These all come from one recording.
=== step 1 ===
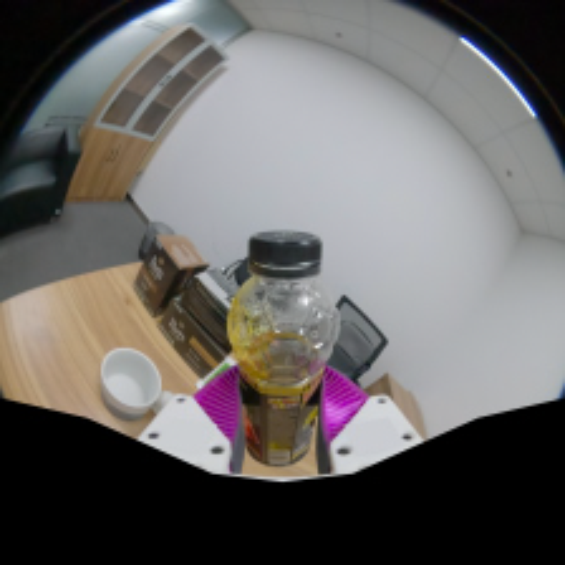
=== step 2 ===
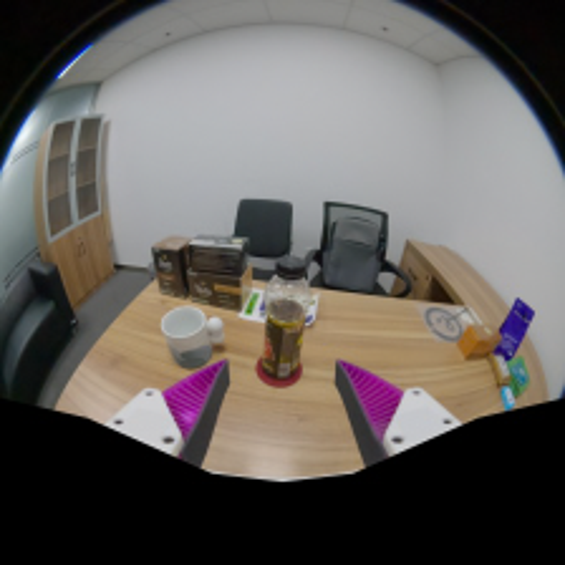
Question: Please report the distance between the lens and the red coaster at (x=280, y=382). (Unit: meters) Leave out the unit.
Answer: 0.38

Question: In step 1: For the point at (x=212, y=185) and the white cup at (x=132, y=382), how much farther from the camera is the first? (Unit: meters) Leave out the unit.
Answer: 1.38

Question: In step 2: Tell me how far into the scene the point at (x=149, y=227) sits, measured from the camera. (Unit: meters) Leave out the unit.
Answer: 1.83

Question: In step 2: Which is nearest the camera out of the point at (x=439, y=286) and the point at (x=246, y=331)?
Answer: point at (x=246, y=331)

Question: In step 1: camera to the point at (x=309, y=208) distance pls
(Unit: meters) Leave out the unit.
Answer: 1.51

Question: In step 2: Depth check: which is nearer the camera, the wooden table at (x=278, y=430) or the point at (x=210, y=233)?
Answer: wooden table at (x=278, y=430)

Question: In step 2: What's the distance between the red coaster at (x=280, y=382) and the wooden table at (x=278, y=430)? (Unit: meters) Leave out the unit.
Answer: 0.10

